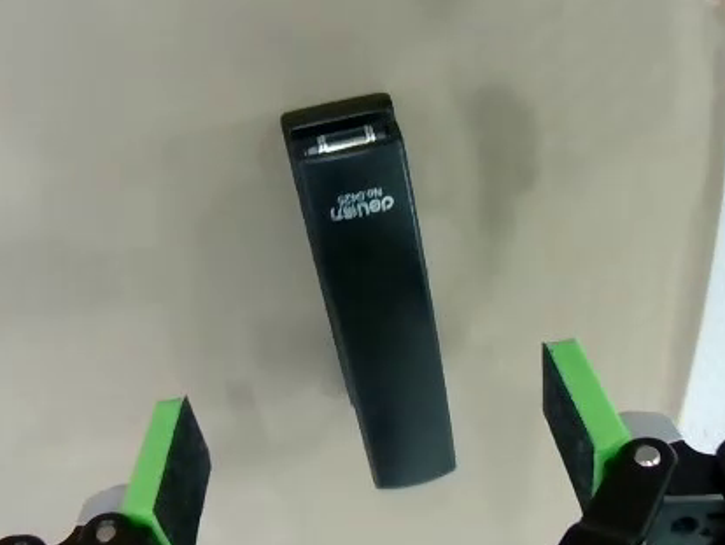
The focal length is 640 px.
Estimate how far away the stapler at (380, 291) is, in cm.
17.1
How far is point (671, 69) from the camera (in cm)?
19.4
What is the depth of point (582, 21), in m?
0.182
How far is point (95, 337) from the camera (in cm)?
21.0
